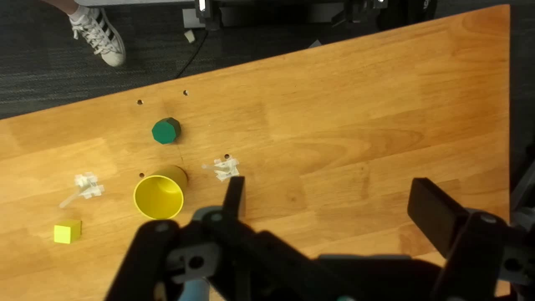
In a y-up frame laid over the photo, is the y component of the offset vector from the green block at (166,130) toward the yellow cup positive or negative?
Answer:
Negative
Would swinging the camera right bring the yellow cup closer to the middle of the image?
Answer:
No
